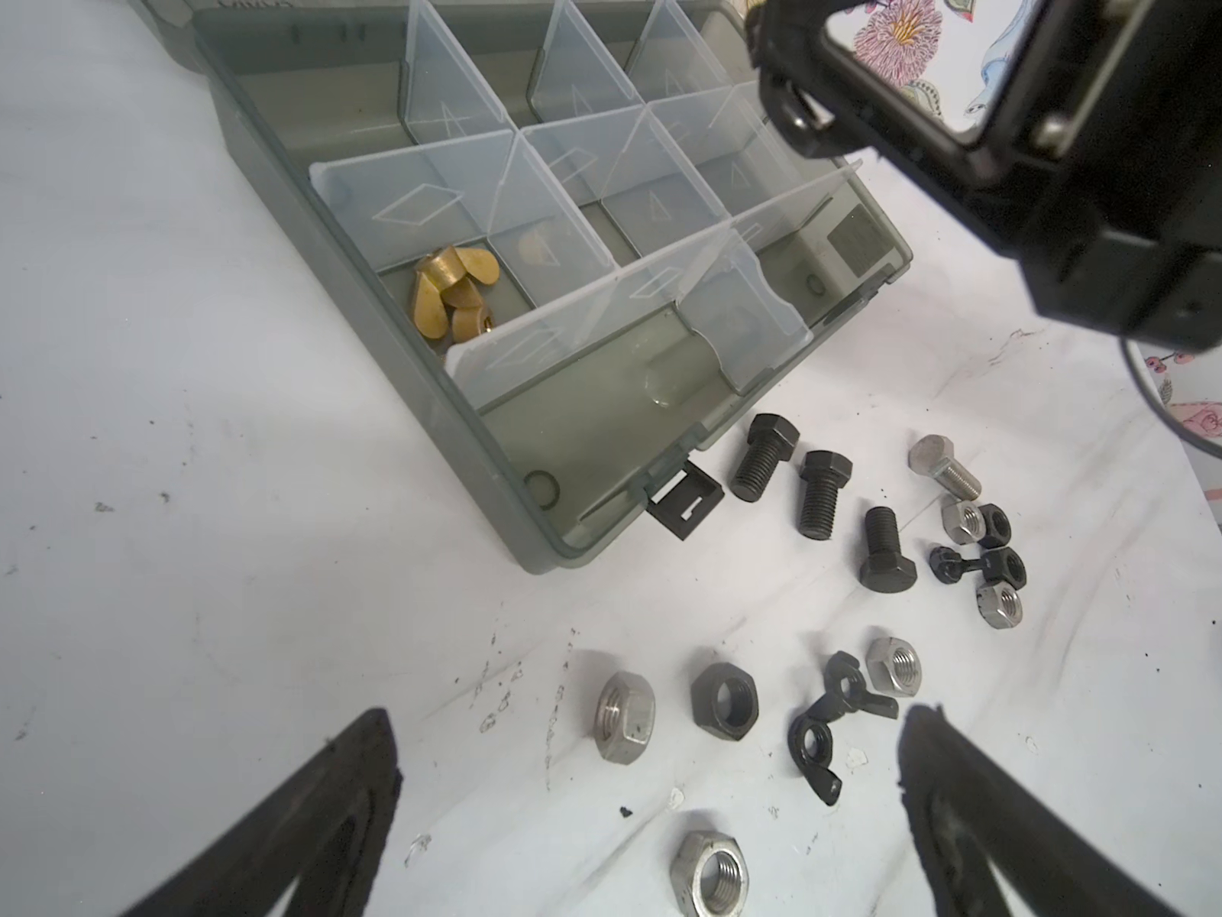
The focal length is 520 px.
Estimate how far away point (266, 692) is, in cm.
14.8
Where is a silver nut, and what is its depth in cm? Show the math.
Location: (711, 842)
Edges: (670, 873), (748, 873)
Apparent size = 748 - 670 = 78 px
Physical size: about 2.8 cm
Depth = focal length * physical size / apparent size = 520 * 2.8 / 78 = 18.7 cm
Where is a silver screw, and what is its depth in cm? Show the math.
Location: (929, 460)
Edges: (914, 445), (981, 485)
Apparent size = sqrt((981 - 914)^2 + (485 - 445)^2) = 78 px
Physical size: about 5.1 cm
Depth = focal length * physical size / apparent size = 520 * 5.1 / 78 = 34.0 cm
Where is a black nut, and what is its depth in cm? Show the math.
Location: (731, 724)
Edges: (695, 681), (755, 721)
Apparent size = sqrt((755 - 695)^2 + (721 - 681)^2) = 72 px
Physical size: about 2.7 cm
Depth = focal length * physical size / apparent size = 520 * 2.7 / 72 = 19.5 cm
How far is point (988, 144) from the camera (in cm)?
11.7
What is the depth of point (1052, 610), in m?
0.348
